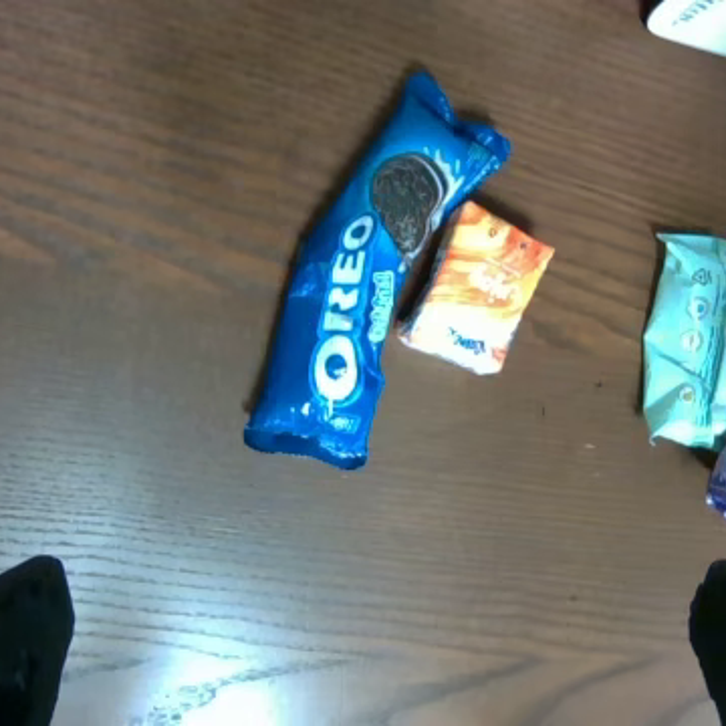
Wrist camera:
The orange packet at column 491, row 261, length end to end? 3 in.
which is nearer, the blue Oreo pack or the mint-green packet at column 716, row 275 The blue Oreo pack.
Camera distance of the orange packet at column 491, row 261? 12 in.
